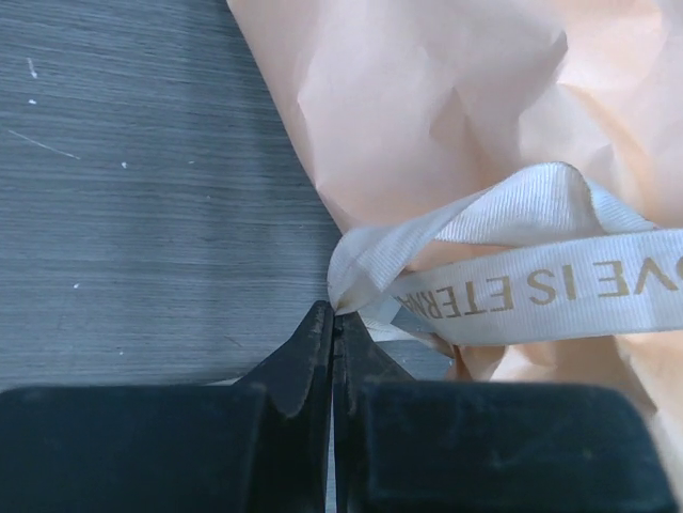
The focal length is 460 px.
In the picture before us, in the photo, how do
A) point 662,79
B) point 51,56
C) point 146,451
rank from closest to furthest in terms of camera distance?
point 146,451 → point 662,79 → point 51,56

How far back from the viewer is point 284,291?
284 millimetres

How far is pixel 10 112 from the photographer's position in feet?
0.79

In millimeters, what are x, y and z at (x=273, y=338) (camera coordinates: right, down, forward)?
(-42, 50, 284)

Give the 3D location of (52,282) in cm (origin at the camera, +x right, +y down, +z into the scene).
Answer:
(-16.0, 1.4, 25.2)

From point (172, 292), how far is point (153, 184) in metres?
0.06

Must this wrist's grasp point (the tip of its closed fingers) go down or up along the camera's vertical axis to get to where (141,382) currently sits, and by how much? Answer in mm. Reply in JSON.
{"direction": "down", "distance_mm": 54}

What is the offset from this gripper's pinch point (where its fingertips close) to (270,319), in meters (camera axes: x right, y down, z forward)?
(-0.040, 0.020, 0.134)

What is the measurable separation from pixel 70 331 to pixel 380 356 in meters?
0.23

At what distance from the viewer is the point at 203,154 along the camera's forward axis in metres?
0.27

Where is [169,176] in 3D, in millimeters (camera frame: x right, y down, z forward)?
(-99, -46, 264)

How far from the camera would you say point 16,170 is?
24.4cm

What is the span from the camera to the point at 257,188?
27.7 centimetres

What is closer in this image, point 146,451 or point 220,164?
point 146,451

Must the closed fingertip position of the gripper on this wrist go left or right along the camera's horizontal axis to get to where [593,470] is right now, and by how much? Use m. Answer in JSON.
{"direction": "right", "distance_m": 0.021}

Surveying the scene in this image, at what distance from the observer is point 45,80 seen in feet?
0.81

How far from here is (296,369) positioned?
9.0 cm

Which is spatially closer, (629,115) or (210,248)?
(629,115)

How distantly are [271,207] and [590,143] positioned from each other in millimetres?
178

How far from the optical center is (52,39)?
0.24 m

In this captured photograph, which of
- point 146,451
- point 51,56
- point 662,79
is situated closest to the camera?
point 146,451

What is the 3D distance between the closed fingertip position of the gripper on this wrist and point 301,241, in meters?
0.14

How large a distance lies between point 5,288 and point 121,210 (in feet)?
0.24

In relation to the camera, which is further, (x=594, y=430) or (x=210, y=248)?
(x=210, y=248)

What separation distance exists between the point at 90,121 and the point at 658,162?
10.54 inches

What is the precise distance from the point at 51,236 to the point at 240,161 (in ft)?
0.37

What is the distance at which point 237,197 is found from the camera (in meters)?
0.27
